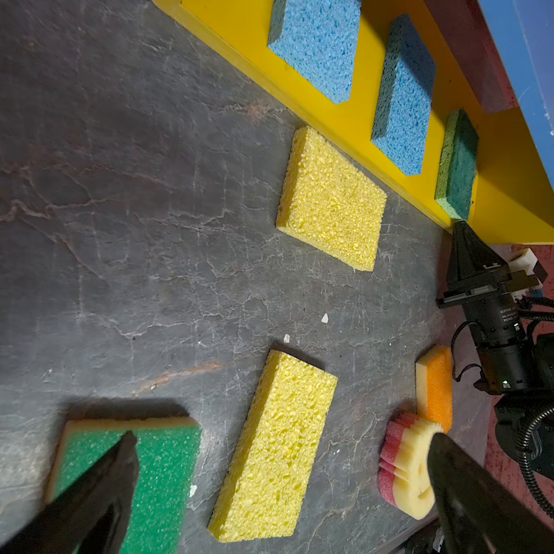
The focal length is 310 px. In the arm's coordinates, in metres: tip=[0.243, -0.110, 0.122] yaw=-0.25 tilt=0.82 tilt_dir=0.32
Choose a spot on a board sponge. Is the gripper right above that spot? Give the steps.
Board sponge: pixel (256, 510)
Spot straight below the gripper: (145, 361)
Offset right in the image ≈ 0.068 m
Offset up in the image ≈ -0.112 m
Image right, in the arm's axes = (cos(yaw), sin(yaw)) = (cos(-0.25), sin(-0.25)) = (0.969, -0.247)
Image up, in the arm's axes = (-sin(yaw), cos(yaw)) = (0.247, 0.969)
Move = offset right × image right + offset up × image up = 0.068 × (0.969, -0.247) + (-0.112) × (0.247, 0.969) = (0.038, -0.125) m
Target = tip + move = (0.243, -0.110) + (0.038, -0.125) = (0.281, -0.235) m
Length of the move = √(0.038² + (-0.125)²) = 0.131 m
Lined up (within 0.02 m)? 0.131 ≥ 0.02, so no
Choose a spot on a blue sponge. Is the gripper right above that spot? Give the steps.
Blue sponge: pixel (315, 27)
Spot straight below the gripper: (145, 361)
Offset right in the image ≈ 0.111 m
Offset up in the image ≈ 0.205 m
Image right, in the arm's axes = (cos(yaw), sin(yaw)) = (cos(-0.25), sin(-0.25)) = (0.969, -0.247)
Image up, in the arm's axes = (-sin(yaw), cos(yaw)) = (0.247, 0.969)
Move = offset right × image right + offset up × image up = 0.111 × (0.969, -0.247) + 0.205 × (0.247, 0.969) = (0.158, 0.171) m
Target = tip + move = (0.243, -0.110) + (0.158, 0.171) = (0.401, 0.061) m
Length of the move = √(0.158² + 0.171²) = 0.233 m
Lined up (within 0.02 m)? 0.233 ≥ 0.02, so no
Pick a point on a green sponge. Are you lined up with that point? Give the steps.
Green sponge: pixel (457, 171)
Spot straight below the gripper: (145, 361)
Offset right in the image ≈ 0.368 m
Offset up in the image ≈ 0.153 m
Image right, in the arm's axes = (cos(yaw), sin(yaw)) = (cos(-0.25), sin(-0.25)) = (0.969, -0.247)
Image up, in the arm's axes = (-sin(yaw), cos(yaw)) = (0.247, 0.969)
Move = offset right × image right + offset up × image up = 0.368 × (0.969, -0.247) + 0.153 × (0.247, 0.969) = (0.394, 0.057) m
Target = tip + move = (0.243, -0.110) + (0.394, 0.057) = (0.637, -0.053) m
Length of the move = √(0.394² + 0.057²) = 0.398 m
Lined up (within 0.02 m)? 0.398 ≥ 0.02, so no
